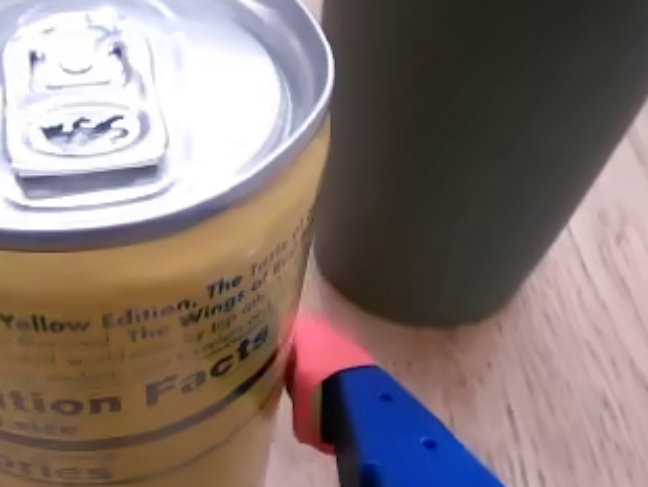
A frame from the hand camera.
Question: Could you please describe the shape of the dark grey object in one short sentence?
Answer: It is round and narrows towards its base.

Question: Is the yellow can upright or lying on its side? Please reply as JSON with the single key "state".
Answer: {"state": "upright"}

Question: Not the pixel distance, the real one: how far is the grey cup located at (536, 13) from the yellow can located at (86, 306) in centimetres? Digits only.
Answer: 13.7

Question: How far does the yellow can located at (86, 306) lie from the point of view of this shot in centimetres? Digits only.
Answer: 7.9

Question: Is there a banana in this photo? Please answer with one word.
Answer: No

